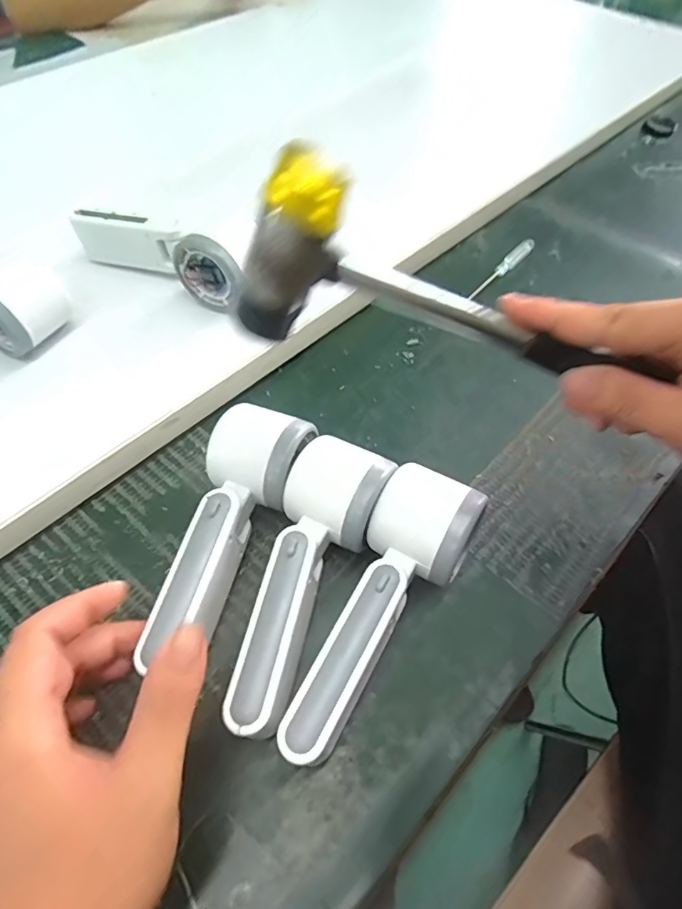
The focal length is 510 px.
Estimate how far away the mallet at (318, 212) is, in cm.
22.5
